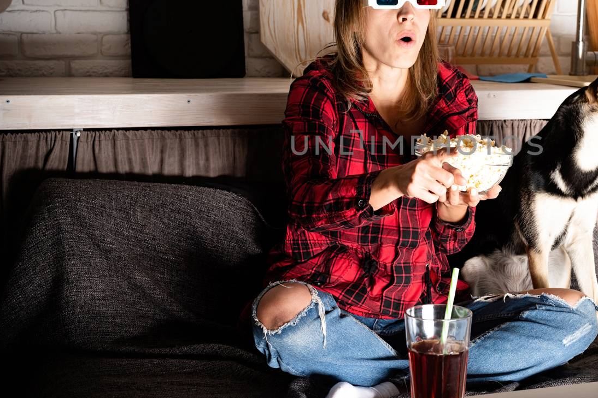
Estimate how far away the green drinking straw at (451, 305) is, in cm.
110.6
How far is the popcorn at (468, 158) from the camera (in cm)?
137.3
